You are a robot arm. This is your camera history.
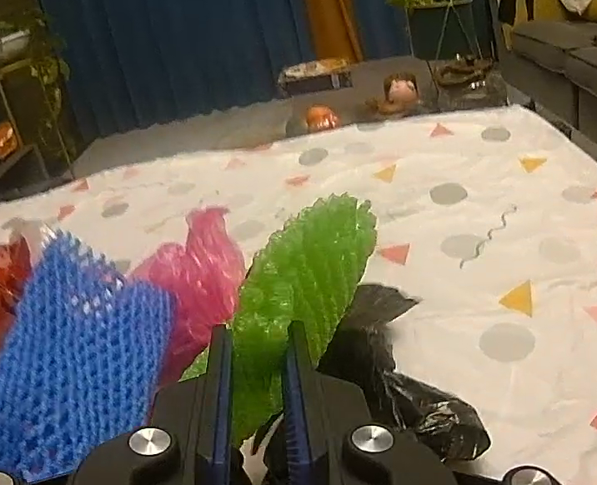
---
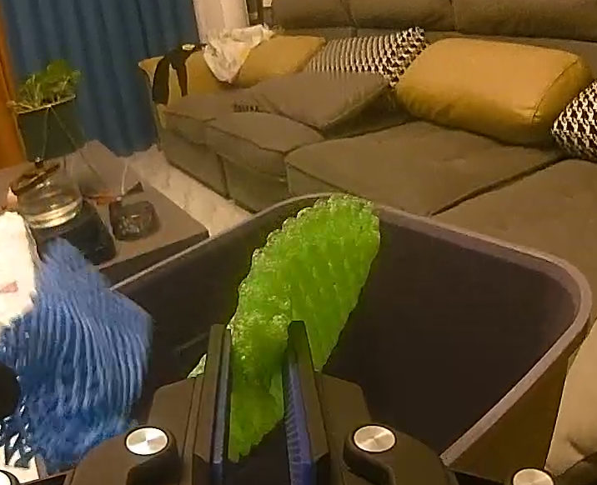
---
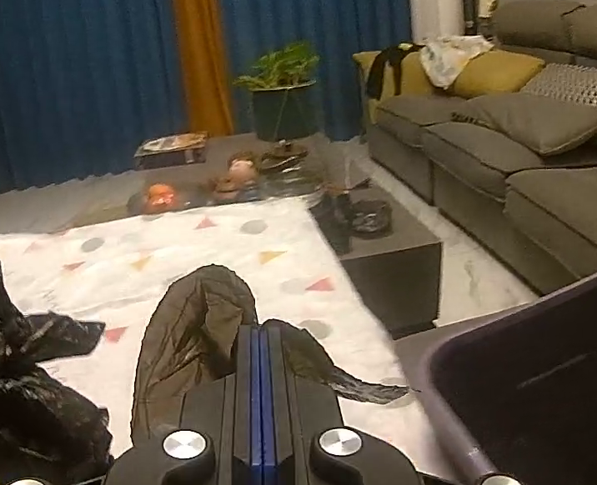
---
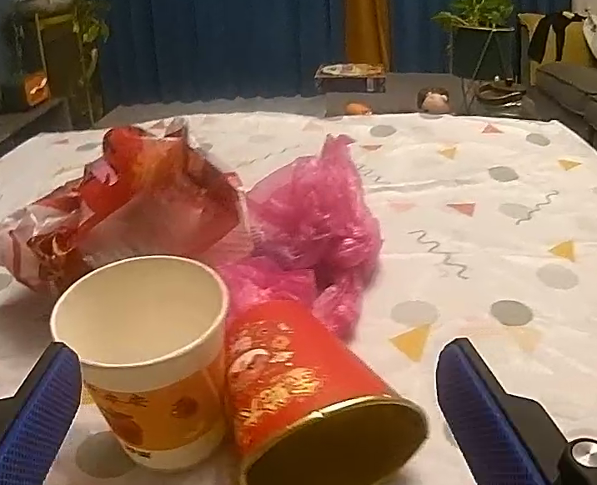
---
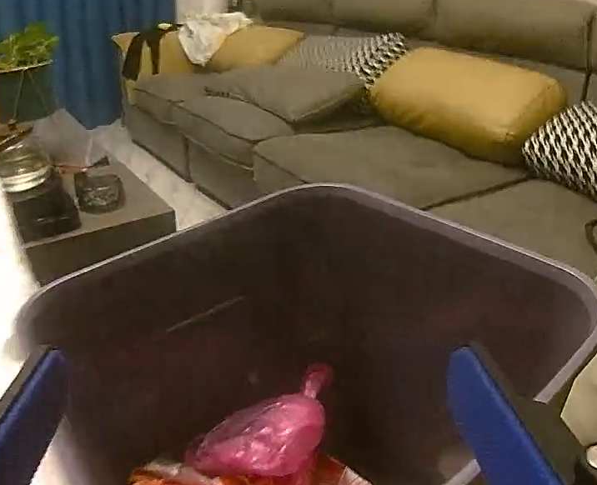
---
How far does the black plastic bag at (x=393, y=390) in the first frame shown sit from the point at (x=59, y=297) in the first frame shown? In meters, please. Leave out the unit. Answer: 0.160
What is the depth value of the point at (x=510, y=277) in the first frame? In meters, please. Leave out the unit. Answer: 0.319
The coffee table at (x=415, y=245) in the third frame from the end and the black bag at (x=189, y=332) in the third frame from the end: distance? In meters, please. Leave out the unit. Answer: 0.995
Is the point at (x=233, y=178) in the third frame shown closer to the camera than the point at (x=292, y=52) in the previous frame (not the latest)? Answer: Yes
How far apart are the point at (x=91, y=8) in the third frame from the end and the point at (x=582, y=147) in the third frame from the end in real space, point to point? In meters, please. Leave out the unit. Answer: 2.828
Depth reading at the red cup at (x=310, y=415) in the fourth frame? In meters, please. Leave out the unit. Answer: 0.172
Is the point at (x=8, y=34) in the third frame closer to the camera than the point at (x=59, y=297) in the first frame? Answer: No
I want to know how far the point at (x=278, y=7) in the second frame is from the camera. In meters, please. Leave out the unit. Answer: 2.779
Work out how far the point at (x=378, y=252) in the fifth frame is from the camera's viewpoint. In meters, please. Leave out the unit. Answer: 0.331
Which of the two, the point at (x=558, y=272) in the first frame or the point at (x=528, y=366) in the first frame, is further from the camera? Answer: point at (x=558, y=272) in the first frame
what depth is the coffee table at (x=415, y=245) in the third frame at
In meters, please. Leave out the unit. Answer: 1.083
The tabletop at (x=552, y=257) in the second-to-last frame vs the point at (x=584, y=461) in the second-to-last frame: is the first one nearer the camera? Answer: No
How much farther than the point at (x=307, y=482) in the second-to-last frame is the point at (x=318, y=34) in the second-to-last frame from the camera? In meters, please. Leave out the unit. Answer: 2.900
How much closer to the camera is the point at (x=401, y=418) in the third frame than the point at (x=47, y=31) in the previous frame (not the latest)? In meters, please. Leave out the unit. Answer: 1.729
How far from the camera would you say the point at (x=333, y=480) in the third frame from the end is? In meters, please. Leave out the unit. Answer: 0.076
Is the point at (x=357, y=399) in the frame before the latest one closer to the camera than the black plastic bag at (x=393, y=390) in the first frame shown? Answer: Yes
